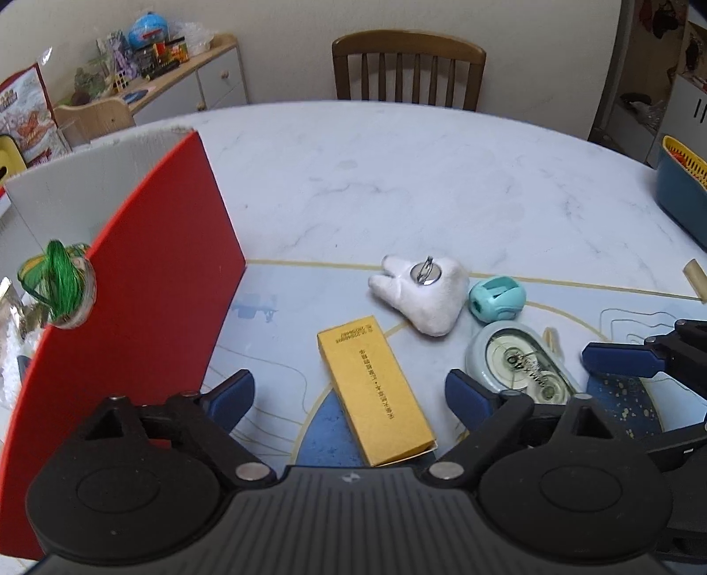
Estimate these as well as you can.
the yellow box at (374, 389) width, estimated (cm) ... 3.1
